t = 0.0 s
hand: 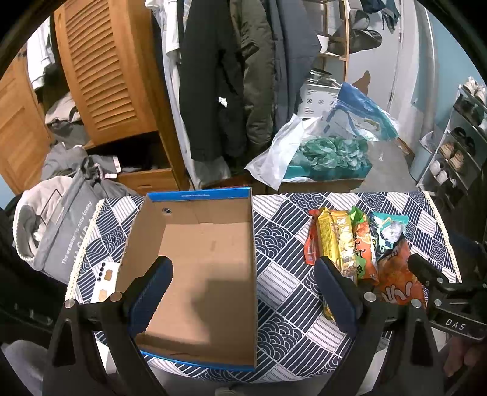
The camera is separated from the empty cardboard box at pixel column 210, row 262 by 37.4 centimetres.
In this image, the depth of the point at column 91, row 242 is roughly 40.4 centimetres.
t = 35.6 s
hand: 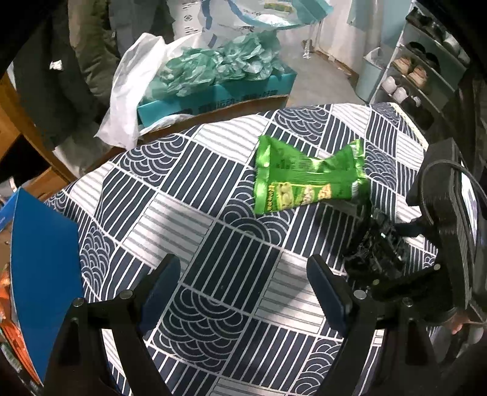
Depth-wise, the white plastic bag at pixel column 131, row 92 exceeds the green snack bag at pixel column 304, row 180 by 8.2 centimetres.
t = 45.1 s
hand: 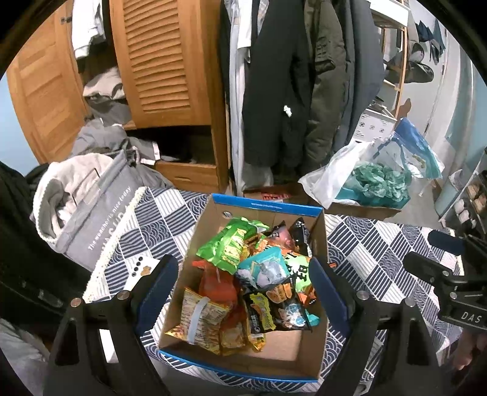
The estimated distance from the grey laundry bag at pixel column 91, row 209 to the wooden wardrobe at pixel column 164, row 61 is 53.9 centimetres.
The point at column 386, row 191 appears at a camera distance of 48.0 centimetres.
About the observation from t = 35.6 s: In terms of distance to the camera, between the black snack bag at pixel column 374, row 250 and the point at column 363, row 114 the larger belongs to the point at column 363, row 114.
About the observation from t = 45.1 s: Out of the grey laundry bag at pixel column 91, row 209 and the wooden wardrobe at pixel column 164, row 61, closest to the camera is the grey laundry bag.
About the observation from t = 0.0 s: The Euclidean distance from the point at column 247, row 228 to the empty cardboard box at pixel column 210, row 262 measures 11.3 centimetres.
